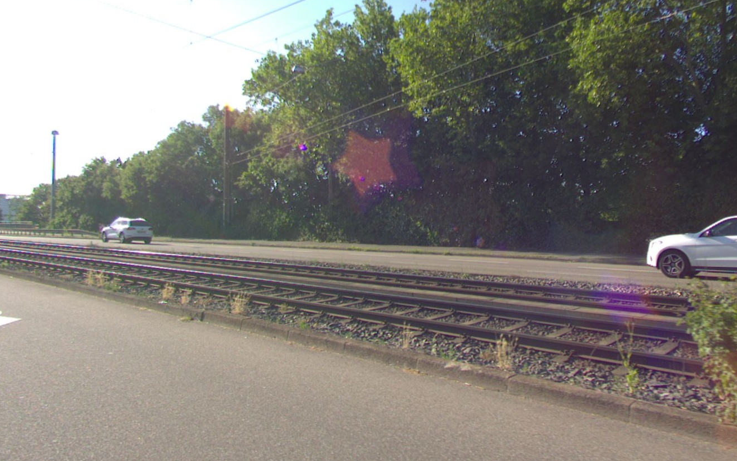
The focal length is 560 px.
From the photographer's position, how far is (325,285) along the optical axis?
11.9 metres

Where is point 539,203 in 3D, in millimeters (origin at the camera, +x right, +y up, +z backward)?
(8833, 1332, -28024)

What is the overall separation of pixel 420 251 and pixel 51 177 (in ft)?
201

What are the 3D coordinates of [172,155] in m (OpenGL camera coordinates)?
(-18.45, 6.94, -54.61)

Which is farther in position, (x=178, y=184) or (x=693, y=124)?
(x=178, y=184)

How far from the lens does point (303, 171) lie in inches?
1630

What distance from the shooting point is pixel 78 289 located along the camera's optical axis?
38.4 ft

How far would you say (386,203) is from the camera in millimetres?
35857

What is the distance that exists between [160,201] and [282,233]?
55.3 ft

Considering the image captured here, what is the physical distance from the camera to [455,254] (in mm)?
27309

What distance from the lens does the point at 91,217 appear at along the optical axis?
2548 inches

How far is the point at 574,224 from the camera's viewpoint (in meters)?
26.6

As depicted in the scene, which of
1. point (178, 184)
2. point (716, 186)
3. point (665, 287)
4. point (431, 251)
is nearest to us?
point (665, 287)

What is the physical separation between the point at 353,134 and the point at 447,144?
8.14 m

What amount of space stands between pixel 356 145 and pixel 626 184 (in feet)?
55.5

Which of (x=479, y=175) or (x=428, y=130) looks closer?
(x=479, y=175)

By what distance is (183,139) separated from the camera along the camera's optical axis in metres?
53.8

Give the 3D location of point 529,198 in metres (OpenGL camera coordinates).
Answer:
(8.42, 1.61, -28.40)

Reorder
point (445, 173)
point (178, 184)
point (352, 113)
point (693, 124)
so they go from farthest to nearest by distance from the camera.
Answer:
point (178, 184) > point (352, 113) > point (445, 173) > point (693, 124)

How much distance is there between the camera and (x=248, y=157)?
46.3 meters

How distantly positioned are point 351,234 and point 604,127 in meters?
17.9

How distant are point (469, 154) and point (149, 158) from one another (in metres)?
36.8

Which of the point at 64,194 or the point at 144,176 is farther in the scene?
the point at 64,194
